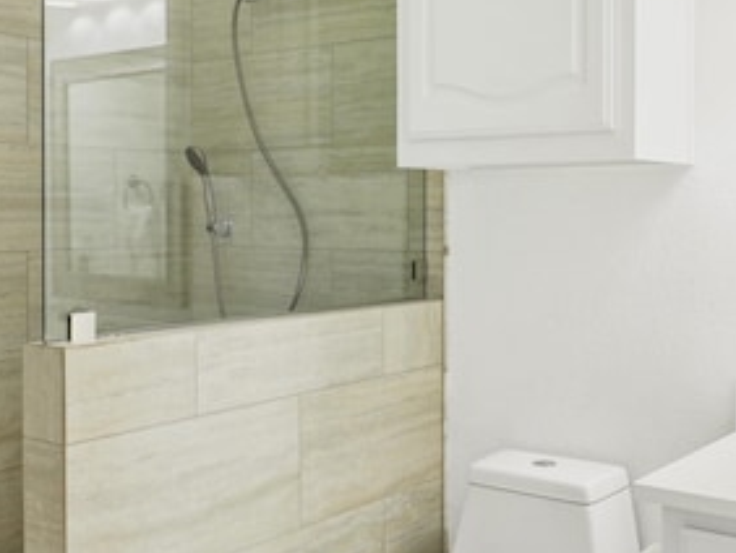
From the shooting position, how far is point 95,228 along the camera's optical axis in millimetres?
1920

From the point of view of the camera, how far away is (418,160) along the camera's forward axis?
91.4 inches

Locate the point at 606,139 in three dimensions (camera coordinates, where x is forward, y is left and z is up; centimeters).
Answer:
(204, -48, 28)

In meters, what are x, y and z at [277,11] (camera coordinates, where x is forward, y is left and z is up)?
(2.28, 0.20, 0.59)

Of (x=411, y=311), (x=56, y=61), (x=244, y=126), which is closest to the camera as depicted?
(x=56, y=61)

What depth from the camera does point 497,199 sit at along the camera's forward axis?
2581 millimetres

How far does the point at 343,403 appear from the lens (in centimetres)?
243

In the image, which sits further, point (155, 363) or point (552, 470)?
point (552, 470)

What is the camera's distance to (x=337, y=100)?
244 centimetres

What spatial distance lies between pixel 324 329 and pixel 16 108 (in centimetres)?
113

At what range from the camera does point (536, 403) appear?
2.56 meters

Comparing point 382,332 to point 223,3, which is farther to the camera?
point 382,332

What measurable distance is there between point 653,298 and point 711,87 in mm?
491

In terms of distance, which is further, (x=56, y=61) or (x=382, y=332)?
(x=382, y=332)

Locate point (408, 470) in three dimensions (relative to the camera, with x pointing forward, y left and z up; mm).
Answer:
(2636, -104, -487)

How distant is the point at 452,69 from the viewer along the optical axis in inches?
87.8

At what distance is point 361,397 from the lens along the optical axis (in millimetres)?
2483

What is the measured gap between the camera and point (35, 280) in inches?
114

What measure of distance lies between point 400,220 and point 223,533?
3.01 ft

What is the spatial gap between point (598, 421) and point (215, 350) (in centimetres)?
94

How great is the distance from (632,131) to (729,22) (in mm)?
407

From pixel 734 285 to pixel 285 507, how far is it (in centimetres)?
109

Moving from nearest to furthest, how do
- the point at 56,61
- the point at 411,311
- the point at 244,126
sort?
the point at 56,61 → the point at 244,126 → the point at 411,311
